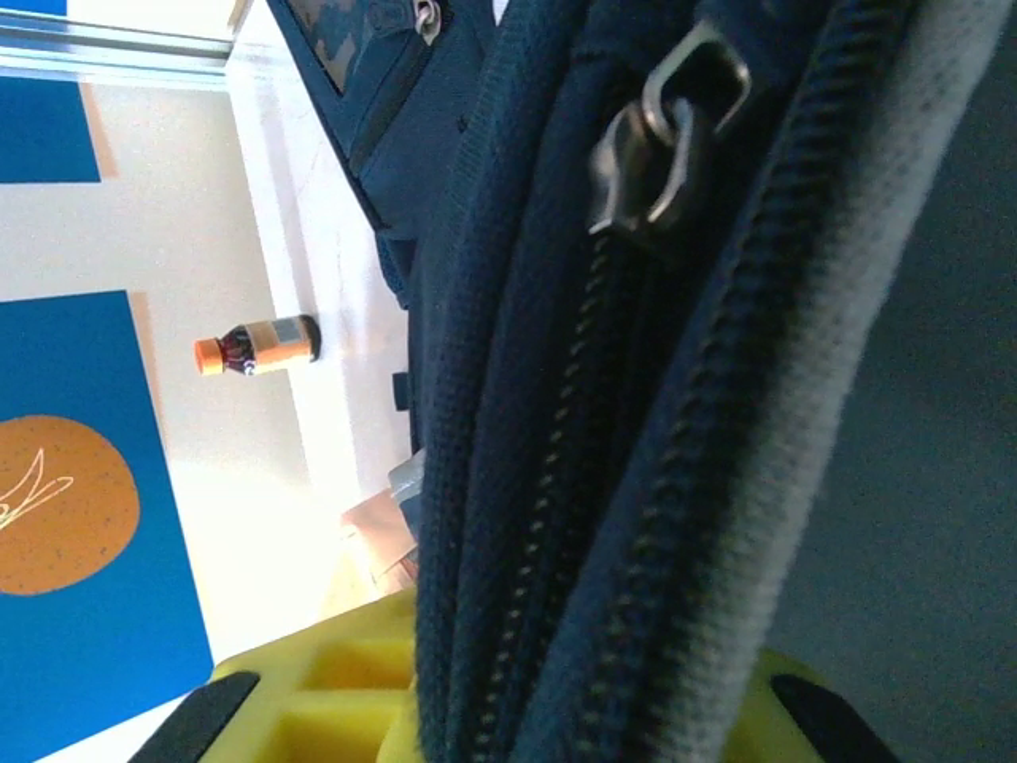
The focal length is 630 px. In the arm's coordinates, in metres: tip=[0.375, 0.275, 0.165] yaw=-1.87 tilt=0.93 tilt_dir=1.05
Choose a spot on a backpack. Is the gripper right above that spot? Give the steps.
Backpack: pixel (525, 479)
Going straight down, the gripper lands at: (914, 412)
Offset right in the image: about 0.021 m (measured in the arm's xy plane; from this camera angle, the point appears left of the landing spot)
Offset up in the image: about 0.033 m (measured in the arm's xy plane; from this camera angle, the point appears below the landing spot)
Image right, in the arm's axes = (cos(yaw), sin(yaw)) = (cos(-1.87), sin(-1.87)) = (-0.295, -0.956)
Image up, in the arm's axes = (-sin(yaw), cos(yaw)) = (0.956, -0.295)
Move = offset right * image right + offset up * image up = 0.021 * (-0.295, -0.956) + 0.033 * (0.956, -0.295) = (0.025, -0.030) m
New position = tip + move = (0.375, 0.275) + (0.025, -0.030) = (0.400, 0.245) m
Distance to move = sqrt(0.025^2 + (-0.030)^2) = 0.039 m
Lined up (within 0.02 m)? 0.039 >= 0.02, so no
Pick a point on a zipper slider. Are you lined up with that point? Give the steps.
Zipper slider: pixel (660, 143)
Going straight down, the gripper lands at: (914, 412)
Offset right in the image: about 0.023 m (measured in the arm's xy plane; from this camera angle, the point appears left of the landing spot)
Offset up in the image: about 0.064 m
Image right, in the arm's axes = (cos(yaw), sin(yaw)) = (cos(-1.87), sin(-1.87)) = (-0.295, -0.956)
Image up, in the arm's axes = (-sin(yaw), cos(yaw)) = (0.956, -0.295)
Move = offset right * image right + offset up * image up = 0.023 * (-0.295, -0.956) + 0.064 * (0.956, -0.295) = (0.054, -0.041) m
New position = tip + move = (0.375, 0.275) + (0.054, -0.041) = (0.429, 0.234) m
Distance to move = sqrt(0.054^2 + (-0.041)^2) = 0.068 m
Lined up (within 0.02 m)? 0.068 >= 0.02, so no
